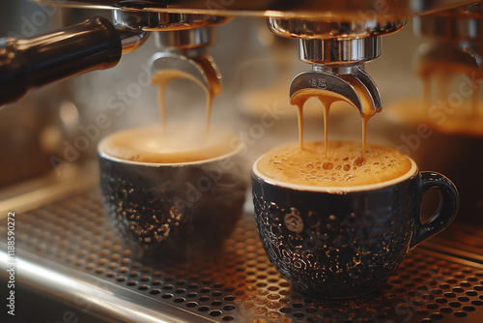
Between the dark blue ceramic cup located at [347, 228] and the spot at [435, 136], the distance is 137 mm.
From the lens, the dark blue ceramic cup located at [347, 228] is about 427 mm away.
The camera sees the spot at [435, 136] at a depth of 537 mm.
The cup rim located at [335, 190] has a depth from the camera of 423 mm.
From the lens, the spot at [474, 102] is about 556 mm away.
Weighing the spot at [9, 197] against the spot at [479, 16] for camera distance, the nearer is the spot at [479, 16].
